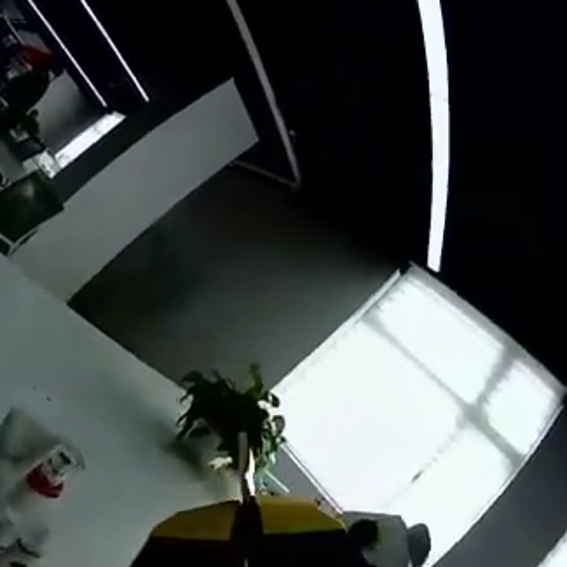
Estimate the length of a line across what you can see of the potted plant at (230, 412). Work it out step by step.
Real size: about 28.5 cm
Edges: (229, 467), (232, 381)
Size in pixels = sqrt((232 - 229)^2 + (467 - 381)^2) = 86 px
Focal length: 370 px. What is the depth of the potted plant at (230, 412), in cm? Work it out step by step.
Distance = focal length * real size / size in pixels = 370 * 28.5 / 86 = 122.6 cm
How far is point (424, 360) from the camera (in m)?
2.509
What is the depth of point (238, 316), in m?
3.133
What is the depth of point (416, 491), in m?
2.107
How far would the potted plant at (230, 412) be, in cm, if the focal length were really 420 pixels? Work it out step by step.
Distance = focal length * real size / size in pixels = 420 * 28.5 / 86 = 139.2 cm
